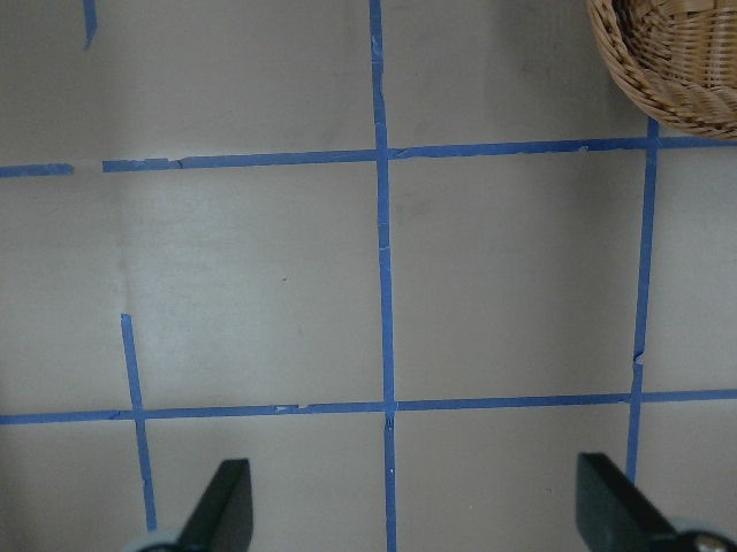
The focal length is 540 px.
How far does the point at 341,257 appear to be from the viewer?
1.600ft

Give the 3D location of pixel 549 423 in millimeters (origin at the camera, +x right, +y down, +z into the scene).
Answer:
(173, 143, 518)

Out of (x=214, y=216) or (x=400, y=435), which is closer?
(x=214, y=216)

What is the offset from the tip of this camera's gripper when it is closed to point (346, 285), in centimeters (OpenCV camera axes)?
(-3.5, -4.9, 33.3)

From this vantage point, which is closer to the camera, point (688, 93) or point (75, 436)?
point (688, 93)

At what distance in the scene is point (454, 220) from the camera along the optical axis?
480 millimetres

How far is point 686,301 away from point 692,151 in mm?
136

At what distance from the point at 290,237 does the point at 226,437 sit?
8.25 inches

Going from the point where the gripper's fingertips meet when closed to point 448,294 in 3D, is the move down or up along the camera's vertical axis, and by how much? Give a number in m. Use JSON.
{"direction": "up", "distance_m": 0.040}

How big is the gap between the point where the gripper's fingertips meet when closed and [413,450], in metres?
0.384

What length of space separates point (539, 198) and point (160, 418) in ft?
1.357

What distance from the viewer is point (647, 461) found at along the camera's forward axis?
1.723ft

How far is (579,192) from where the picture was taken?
1.555 feet

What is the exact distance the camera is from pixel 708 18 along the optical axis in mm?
435

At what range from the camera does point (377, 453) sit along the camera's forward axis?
52.6 cm

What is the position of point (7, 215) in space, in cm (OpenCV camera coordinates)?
(-33.1, -5.5, 48.5)

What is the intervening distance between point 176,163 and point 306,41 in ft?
0.508

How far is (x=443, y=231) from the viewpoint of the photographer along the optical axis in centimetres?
48.2

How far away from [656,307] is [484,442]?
0.673 ft

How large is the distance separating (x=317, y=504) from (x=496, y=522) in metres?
0.182

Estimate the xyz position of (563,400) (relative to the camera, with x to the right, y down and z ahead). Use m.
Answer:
(0.185, 0.120, 0.513)

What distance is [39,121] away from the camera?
1.535 feet

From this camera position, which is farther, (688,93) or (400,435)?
(400,435)

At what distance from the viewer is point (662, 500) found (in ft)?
1.749

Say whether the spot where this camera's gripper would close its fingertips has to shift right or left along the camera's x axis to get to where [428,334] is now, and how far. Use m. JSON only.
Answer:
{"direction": "right", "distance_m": 0.043}
